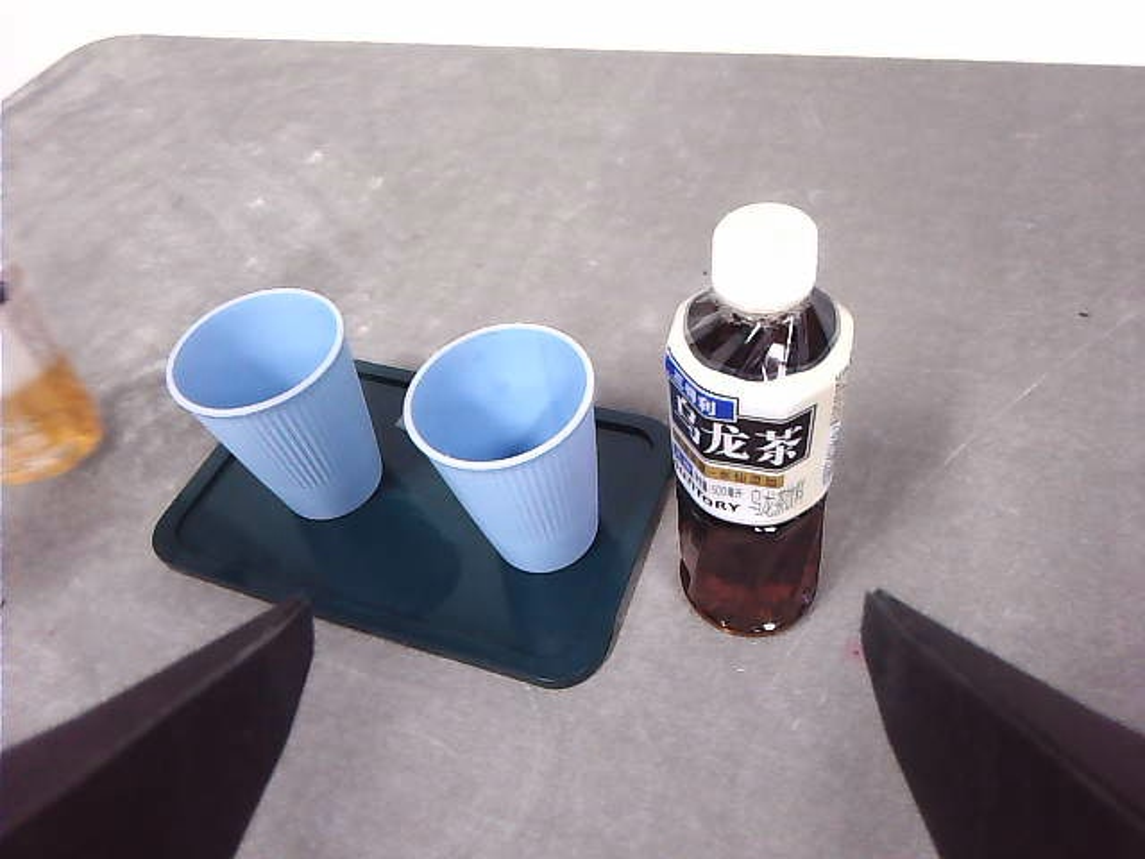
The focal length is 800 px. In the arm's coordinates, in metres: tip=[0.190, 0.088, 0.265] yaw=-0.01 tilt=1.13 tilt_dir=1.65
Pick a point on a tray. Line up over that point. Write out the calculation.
Tray: pixel (324, 557)
Going straight down, the gripper lands: below the picture
Error right in the picture ≈ -0.183 m
Error up in the picture ≈ 0.179 m
Picture right, in the arm's axes = (cos(yaw), sin(yaw)) = (cos(-0.01), sin(-0.01)) = (1.000, -0.010)
Picture up, in the arm's axes = (-sin(yaw), cos(yaw)) = (0.010, 1.000)
Move = error right × picture right + error up × picture up = -0.183 × (1.000, -0.010) + 0.179 × (0.010, 1.000) = (-0.181, 0.181) m
New position = tip + move = (0.190, 0.088) + (-0.181, 0.181) = (0.009, 0.269) m
Length of the move = √((-0.181)² + 0.181²) = 0.256 m
Lined up before moving (within 0.02 m)? 0.256 ≥ 0.02, so no
